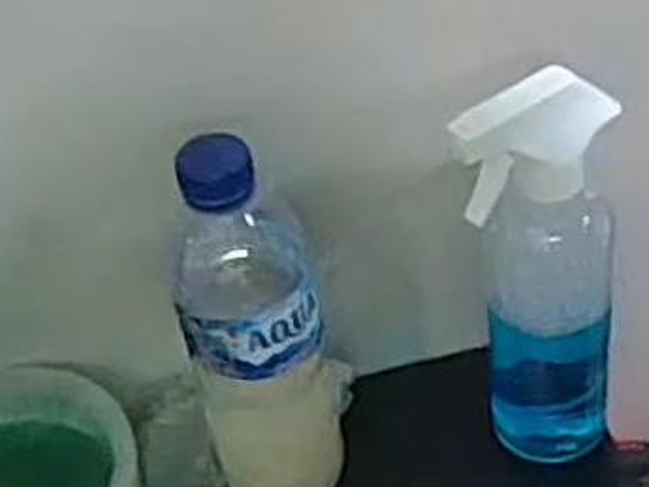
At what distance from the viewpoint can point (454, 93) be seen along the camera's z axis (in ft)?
1.95

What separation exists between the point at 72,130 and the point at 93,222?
56 millimetres

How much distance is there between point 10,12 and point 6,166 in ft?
0.29

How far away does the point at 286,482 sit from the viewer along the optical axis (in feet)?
1.97

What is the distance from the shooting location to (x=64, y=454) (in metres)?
0.63

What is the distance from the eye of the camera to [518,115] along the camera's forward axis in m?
0.47

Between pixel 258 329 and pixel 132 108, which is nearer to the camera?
pixel 258 329

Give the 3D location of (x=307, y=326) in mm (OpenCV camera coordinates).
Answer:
(-7, 38, 533)

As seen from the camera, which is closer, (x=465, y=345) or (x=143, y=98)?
(x=143, y=98)

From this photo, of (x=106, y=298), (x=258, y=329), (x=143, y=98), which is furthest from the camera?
(x=106, y=298)

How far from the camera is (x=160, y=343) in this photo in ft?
2.14

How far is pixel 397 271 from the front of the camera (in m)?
0.65

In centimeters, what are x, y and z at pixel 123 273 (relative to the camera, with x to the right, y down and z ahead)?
(-10.5, 1.6, 62.9)

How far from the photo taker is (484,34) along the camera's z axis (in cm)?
61.1

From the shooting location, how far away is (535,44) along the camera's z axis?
624mm

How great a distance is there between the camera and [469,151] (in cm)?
47.0

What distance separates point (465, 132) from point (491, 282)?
0.21m

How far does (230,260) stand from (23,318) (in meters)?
0.15

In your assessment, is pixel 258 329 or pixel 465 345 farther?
pixel 465 345

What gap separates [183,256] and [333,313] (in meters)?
0.13

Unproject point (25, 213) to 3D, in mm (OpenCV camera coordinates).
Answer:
(-151, -15, 609)

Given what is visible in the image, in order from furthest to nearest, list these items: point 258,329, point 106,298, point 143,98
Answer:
point 106,298 > point 143,98 > point 258,329
